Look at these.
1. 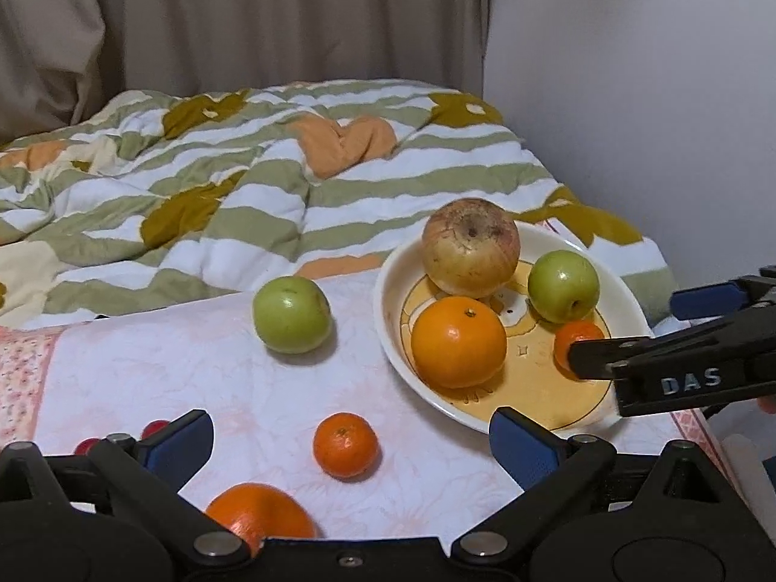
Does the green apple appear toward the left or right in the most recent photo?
Right.
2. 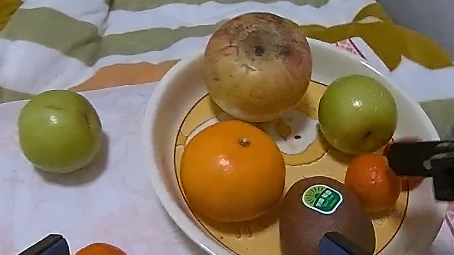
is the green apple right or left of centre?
Left.
